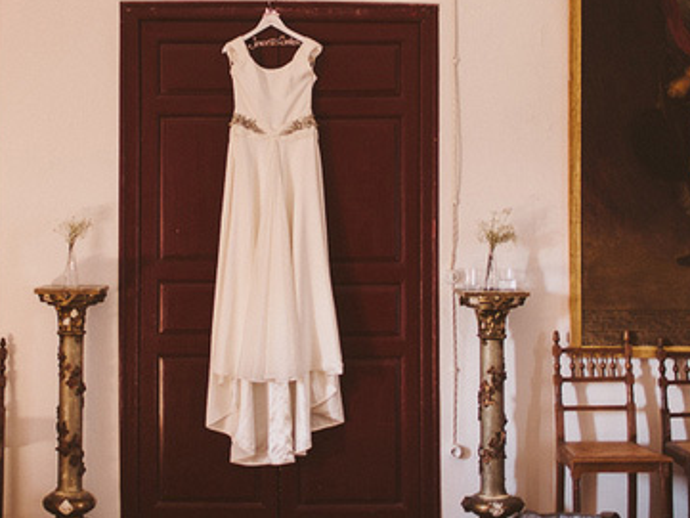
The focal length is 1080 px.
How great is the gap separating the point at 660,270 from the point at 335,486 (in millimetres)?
1867

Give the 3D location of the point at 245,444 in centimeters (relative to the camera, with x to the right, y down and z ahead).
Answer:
(-45, 84, 492)

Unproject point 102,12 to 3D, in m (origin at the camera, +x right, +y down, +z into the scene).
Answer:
(-1.16, -1.18, 5.05)

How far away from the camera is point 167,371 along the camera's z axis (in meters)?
5.14

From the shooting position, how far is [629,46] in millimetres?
5260

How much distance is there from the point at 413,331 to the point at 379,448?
0.58 meters

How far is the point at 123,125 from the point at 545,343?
2285mm

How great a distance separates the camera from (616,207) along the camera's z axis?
17.3ft

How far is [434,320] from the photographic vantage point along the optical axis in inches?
206

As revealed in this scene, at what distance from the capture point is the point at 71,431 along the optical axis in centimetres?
484

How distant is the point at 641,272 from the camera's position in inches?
209

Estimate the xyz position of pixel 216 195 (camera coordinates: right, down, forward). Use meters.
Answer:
(-0.61, -0.30, 5.11)

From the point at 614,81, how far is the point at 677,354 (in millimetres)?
1341

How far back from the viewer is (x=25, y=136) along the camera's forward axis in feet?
16.6

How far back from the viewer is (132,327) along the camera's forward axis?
16.8 ft

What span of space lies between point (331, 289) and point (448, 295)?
60cm

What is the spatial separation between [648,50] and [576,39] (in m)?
0.36

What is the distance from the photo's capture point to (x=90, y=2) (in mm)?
5039
